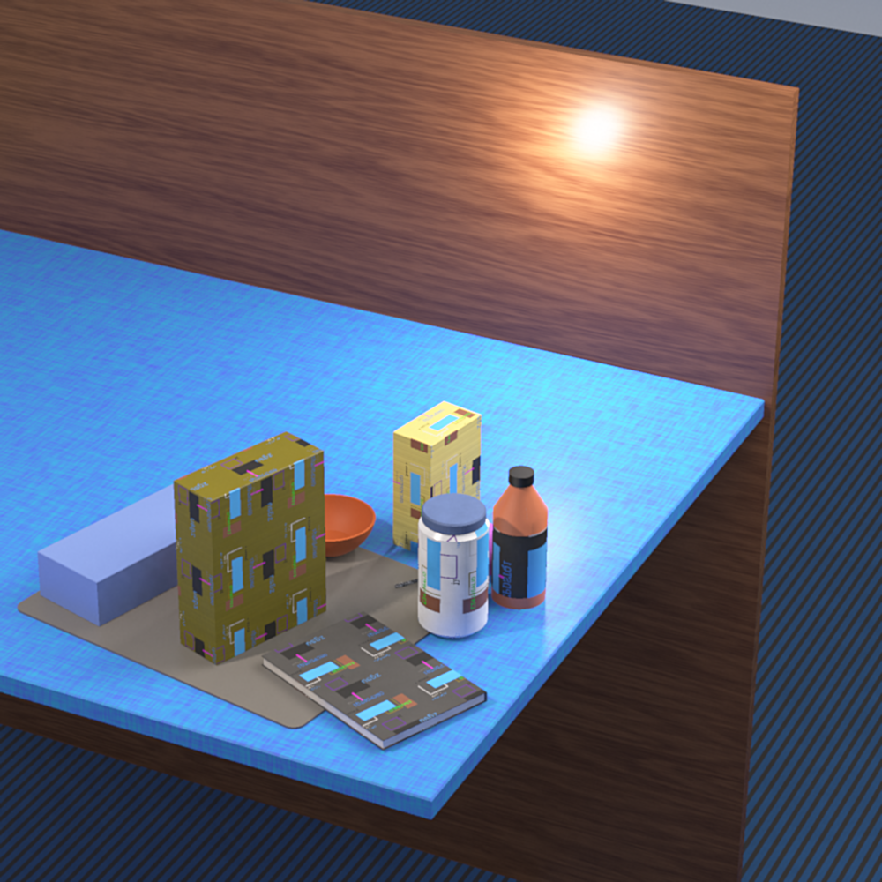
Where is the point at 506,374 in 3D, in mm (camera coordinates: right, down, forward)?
(89, -90, 3798)

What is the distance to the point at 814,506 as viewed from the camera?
5.31 metres

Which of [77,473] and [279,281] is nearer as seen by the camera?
[77,473]

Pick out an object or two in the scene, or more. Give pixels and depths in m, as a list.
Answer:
- box (114, 561): 3.242 m

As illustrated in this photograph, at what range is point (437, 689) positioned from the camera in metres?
3.10

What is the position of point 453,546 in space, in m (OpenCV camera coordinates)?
(0.014, 0.118, 3.150)

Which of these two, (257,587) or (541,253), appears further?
(541,253)

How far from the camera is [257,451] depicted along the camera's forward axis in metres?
3.16

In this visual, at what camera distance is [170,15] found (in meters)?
3.89

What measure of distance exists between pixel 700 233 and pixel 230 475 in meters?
0.86

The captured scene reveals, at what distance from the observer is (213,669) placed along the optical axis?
10.348 feet

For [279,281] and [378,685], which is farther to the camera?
[279,281]

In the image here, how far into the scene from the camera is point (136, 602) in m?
3.27

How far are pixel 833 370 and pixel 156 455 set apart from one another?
2.51 metres

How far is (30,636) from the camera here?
3.22m

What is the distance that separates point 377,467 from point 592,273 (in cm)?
43.4

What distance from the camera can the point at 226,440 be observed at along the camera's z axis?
3.63 m

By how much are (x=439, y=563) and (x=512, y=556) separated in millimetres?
114
